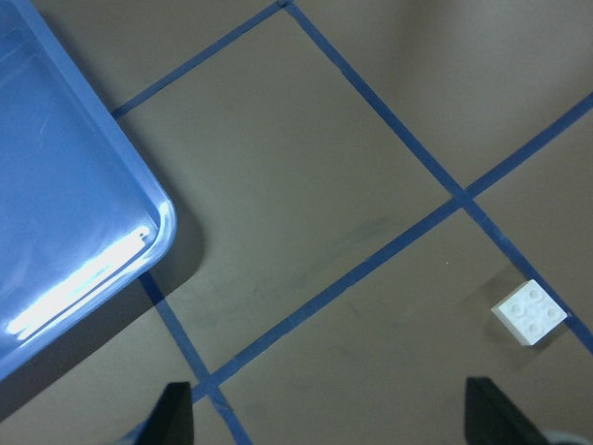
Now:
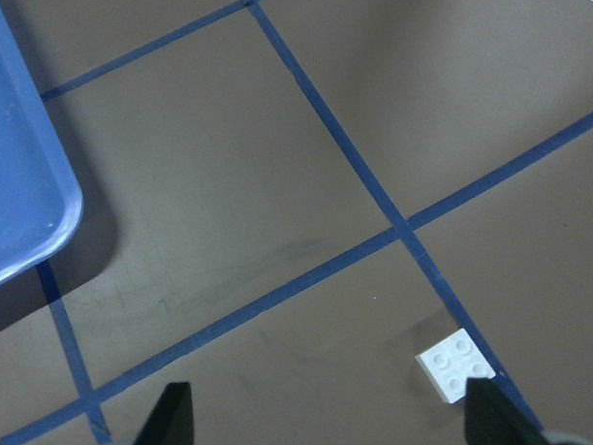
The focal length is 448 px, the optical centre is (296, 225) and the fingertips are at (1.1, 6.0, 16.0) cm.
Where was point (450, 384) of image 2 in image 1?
[529, 329]
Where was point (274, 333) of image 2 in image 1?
[362, 306]
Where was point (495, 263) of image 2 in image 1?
[551, 218]
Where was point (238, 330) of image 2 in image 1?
[330, 306]
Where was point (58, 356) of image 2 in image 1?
[173, 349]
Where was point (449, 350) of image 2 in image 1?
[523, 300]
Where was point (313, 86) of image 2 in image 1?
[359, 77]
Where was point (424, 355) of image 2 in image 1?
[502, 307]
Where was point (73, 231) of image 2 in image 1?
[172, 238]
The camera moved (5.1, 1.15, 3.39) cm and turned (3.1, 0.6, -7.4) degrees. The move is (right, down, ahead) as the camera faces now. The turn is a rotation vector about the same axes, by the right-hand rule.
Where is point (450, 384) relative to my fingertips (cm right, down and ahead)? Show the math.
Match in image 1: (529, 329)
Lens distortion: small
With the camera's turn undone = (529, 329) rotated by (-3.1, -0.6, 7.4) degrees = (510, 384)
Disparity in x = 510 - 450 = 60 px
Pixels from centre = 510 - 296 = 214 px
Depth = (focal length · move right - pixels from centre · move ahead) / disparity = (448 · 5.1 - 214 · 3.39) / 60 = (2284.8 - 725.46) / 60 = 1559.34 / 60 = 26.0 cm
Right of the camera = (x - centre x) · depth / focal length = (450 - 296) · 26.0 / 448 = 8.9 cm
Down from the camera = (y - centre y) · depth / focal length = (384 - 225) · 26.0 / 448 = 9.2 cm
From the fingertips = (right, down, depth) - fingertips = (8.9, 9.2, 26.0) - (1.1, 6.0, 16.0) = (7.8, 3.2, 10.0) cm
If I closed now, would that point be between the fingertips? no
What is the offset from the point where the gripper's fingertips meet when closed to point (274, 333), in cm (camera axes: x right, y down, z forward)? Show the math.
Match in image 1: (362, 306)
Lens distortion: small
With the camera's turn undone = (362, 306) rotated by (-3.1, -0.6, 7.4) degrees = (345, 339)
Disparity in x = 345 - 274 = 71 px
Pixels from centre = 345 - 296 = 49 px
Depth = (focal length · move right - pixels from centre · move ahead) / disparity = (448 · 5.1 - 49 · 3.39) / 71 = (2284.8 - 166.11) / 71 = 2118.69 / 71 = 29.8 cm
Right of the camera = (x - centre x) · depth / focal length = (274 - 296) · 29.8 / 448 = -1.5 cm
Down from the camera = (y - centre y) · depth / focal length = (333 - 225) · 29.8 / 448 = 7.2 cm
From the fingertips = (right, down, depth) - fingertips = (-1.5, 7.2, 29.8) - (1.1, 6.0, 16.0) = (-2.6, 1.2, 13.8) cm
If I closed now, would that point be between the fingertips? no
